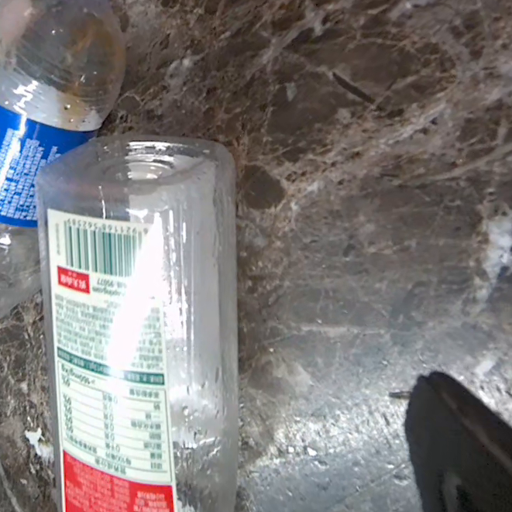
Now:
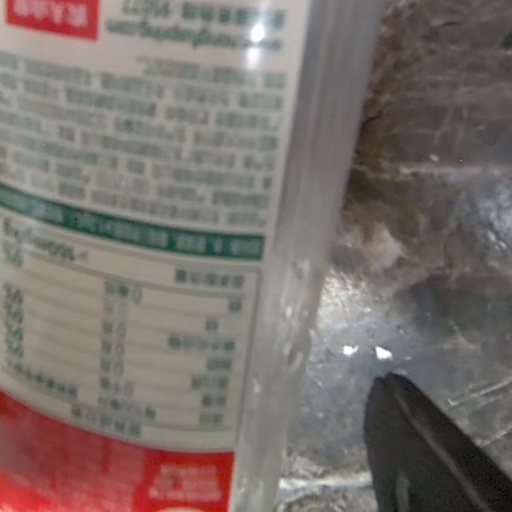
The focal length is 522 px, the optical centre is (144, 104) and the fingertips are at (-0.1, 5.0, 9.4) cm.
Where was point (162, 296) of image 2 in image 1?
[126, 401]
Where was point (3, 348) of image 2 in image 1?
[64, 427]
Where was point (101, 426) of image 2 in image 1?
[108, 469]
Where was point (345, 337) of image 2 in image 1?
[288, 440]
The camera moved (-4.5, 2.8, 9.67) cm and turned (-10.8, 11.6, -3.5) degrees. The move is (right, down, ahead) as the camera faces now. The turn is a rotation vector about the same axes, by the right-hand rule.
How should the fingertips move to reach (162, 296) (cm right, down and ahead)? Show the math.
In image 1: (126, 401)
Lens distortion: small
Without the rotation = (126, 401) rotated by (10.8, -11.6, 3.5) degrees = (9, 284)
Shift in x = 9 - 162 = -153 px
Pixels from centre = 9 - 144 = -135 px
Depth = (focal length × move right - pixels from centre × move ahead) / shift = (522 × (-4.5) - (-135) × 9.67) / (-153) = (-2349 - (-1305.45)) / (-153) = -1043.55 / (-153) = 6.8 cm
Right of the camera ≈ 0.2 cm
Down from the camera ≈ 2.3 cm
Offset = (right, down, depth) - fingertips = (0.2, 2.3, 6.8) - (-0.1, 5.0, 9.4) = (0.3, -2.7, -2.6) cm
Between the fingers? no
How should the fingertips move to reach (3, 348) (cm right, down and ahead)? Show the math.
In image 1: (64, 427)
Lens distortion: small
Without the rotation = (64, 427) rotated by (10.8, -11.6, 3.5) degrees = (-53, 309)
Shift in x = -53 - 3 = -56 px
Pixels from centre = -53 - 144 = -197 px
Depth = (focal length × move right - pixels from centre × move ahead) / shift = (522 × (-4.5) - (-197) × 9.67) / (-56) = (-2349 - (-1904.99)) / (-56) = -444.01 / (-56) = 7.9 cm
Right of the camera ≈ -2.2 cm
Down from the camera ≈ 3.4 cm
Offset = (right, down, depth) - fingertips = (-2.2, 3.4, 7.9) - (-0.1, 5.0, 9.4) = (-2.1, -1.6, -1.5) cm
Between the fingers? no
